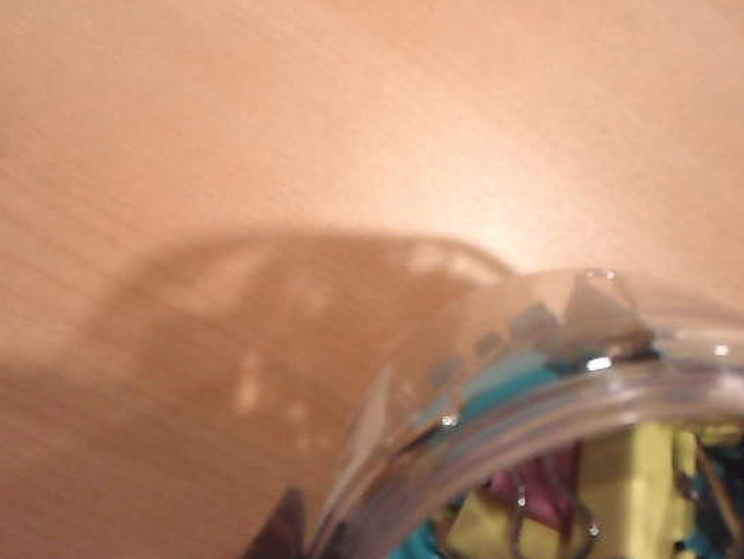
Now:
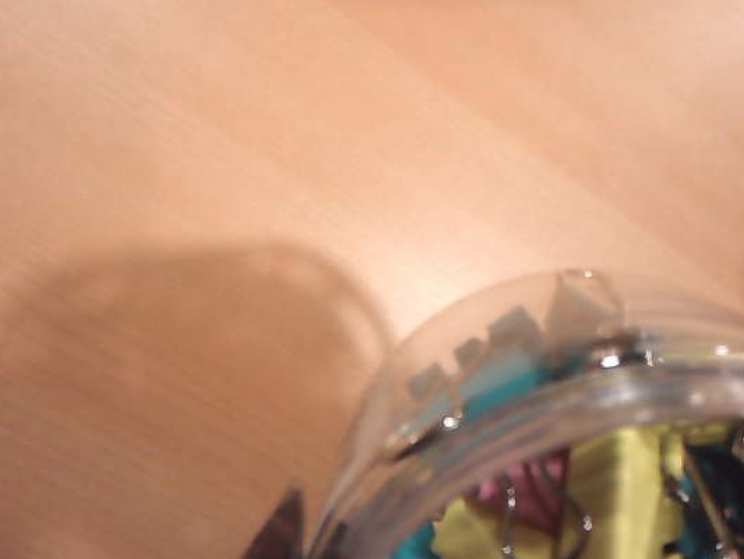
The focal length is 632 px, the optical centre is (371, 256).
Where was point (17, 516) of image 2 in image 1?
[7, 490]
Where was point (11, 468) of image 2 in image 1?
out of view
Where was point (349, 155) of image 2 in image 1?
[444, 3]
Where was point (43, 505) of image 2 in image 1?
[41, 476]
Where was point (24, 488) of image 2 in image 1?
[13, 455]
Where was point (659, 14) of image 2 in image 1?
out of view
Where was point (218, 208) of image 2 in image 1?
[261, 78]
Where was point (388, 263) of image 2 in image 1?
[494, 160]
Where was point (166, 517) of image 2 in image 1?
[202, 492]
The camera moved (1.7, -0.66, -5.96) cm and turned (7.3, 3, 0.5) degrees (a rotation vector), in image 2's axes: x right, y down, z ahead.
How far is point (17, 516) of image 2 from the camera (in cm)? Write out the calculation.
Same point in image 1: (7, 490)
Lens distortion: small
With the camera's turn undone = (7, 490) rotated by (-7.3, -3, -0.5) degrees = (-60, 600)
Parallax in y = 600 - 516 = 84 px
Pixels from centre = 600 - 256 = 344 px
Depth = (focal length · move down - pixels from centre · move ahead) / parallax = (632 · (-0.66) - 344 · (-5.96)) / 84 = (-417.12 - (-2050.24)) / 84 = 1633.12 / 84 = 19.4 cm
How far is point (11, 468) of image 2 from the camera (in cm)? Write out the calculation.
Same point in image 1: out of view, so can't triangulate
Depth by eye ≈ 19.4 cm
